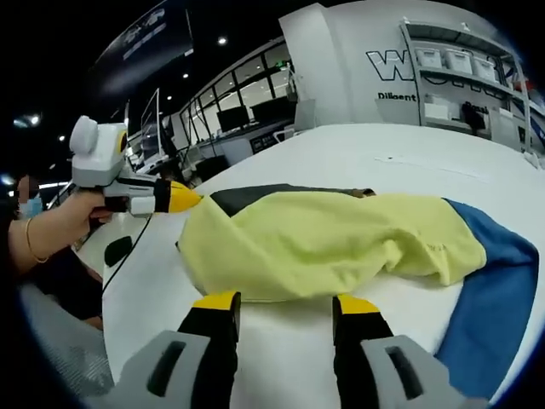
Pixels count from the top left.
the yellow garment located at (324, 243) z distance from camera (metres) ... 0.149
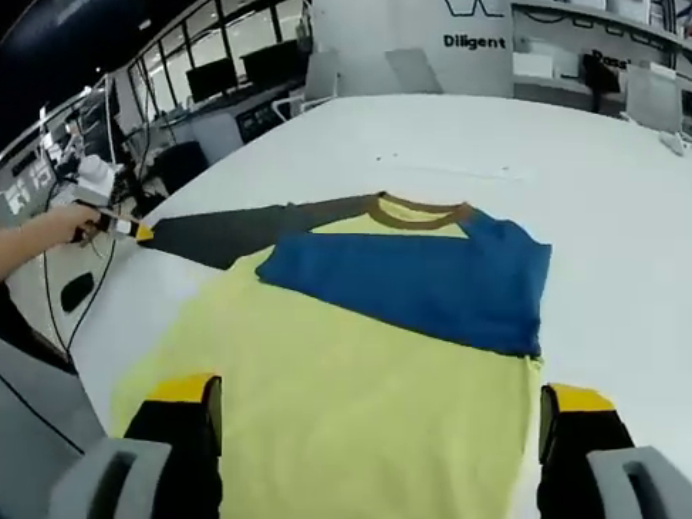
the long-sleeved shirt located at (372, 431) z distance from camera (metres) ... 0.187
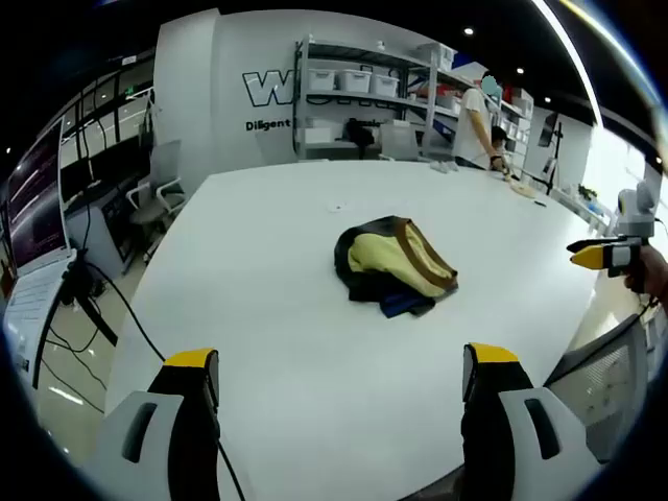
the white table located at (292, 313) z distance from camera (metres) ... 0.294
